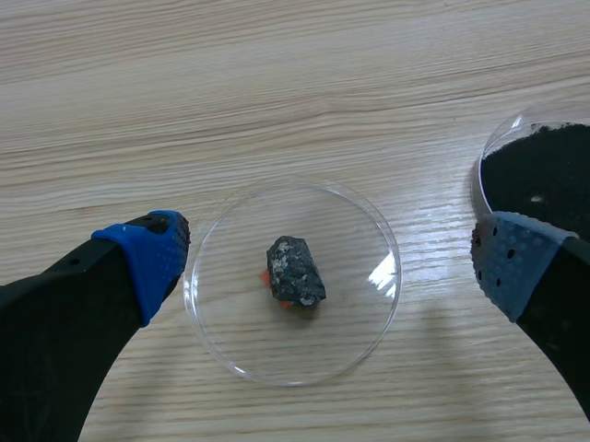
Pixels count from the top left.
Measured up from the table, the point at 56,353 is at nine centimetres.
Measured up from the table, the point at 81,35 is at zero centimetres.
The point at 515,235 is six centimetres above the table.
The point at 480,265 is four centimetres above the table.
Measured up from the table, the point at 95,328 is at eight centimetres.
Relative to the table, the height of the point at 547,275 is six centimetres.
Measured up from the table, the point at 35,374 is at nine centimetres.
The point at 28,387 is nine centimetres above the table.
